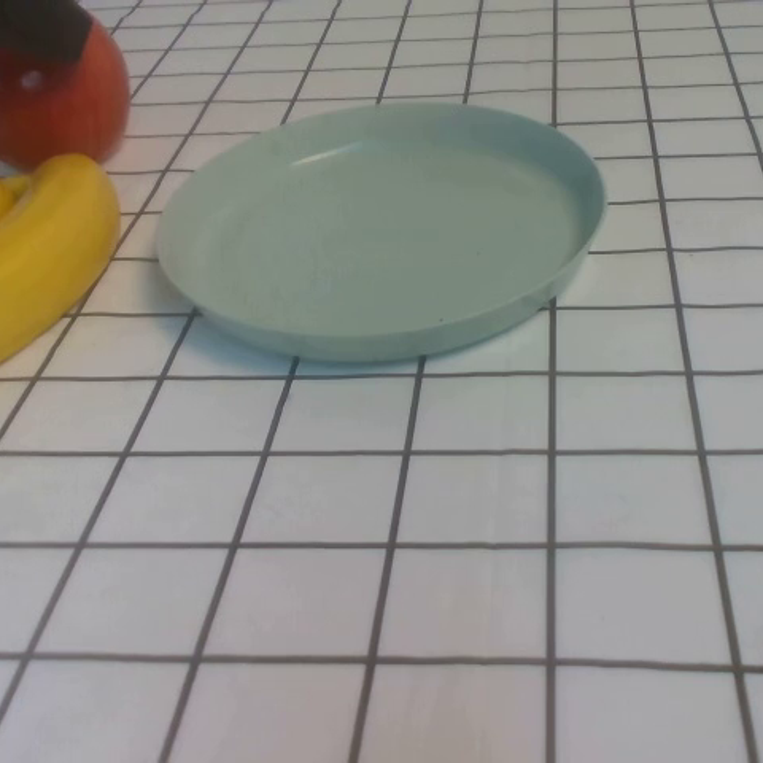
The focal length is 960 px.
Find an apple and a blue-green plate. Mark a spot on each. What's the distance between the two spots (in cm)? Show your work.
Apple: pixel (53, 96), depth ≈ 42.3 cm
Blue-green plate: pixel (380, 223), depth ≈ 42.4 cm
Offset in the image plane ≈ 15.2 cm
Depth offset = 42.4 - 42.3 = 0.1 cm
Distance = √(offset in the image plane² + depth offset²) = √(15.2² + 0.1²) = 15.2 cm
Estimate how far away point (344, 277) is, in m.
0.395
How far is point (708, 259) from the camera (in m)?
0.394
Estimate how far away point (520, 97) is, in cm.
52.1
